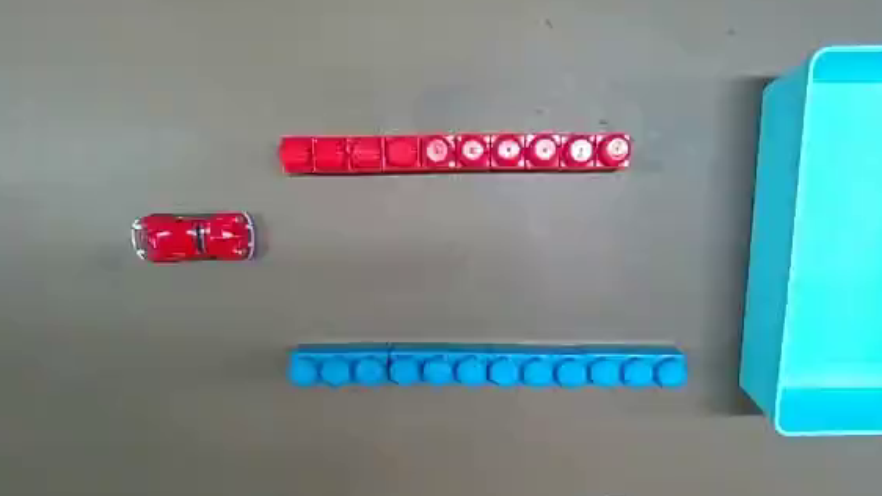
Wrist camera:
Q1. Please work out how wide the tiny red toy car near (193, 240) is. [millimetres] No need to be exact.
A1. 42

Q2. How far is the slightly longer blue block near (488, 369) away from the channel near (474, 255) in millimetres? No need to be exact.
A2. 114

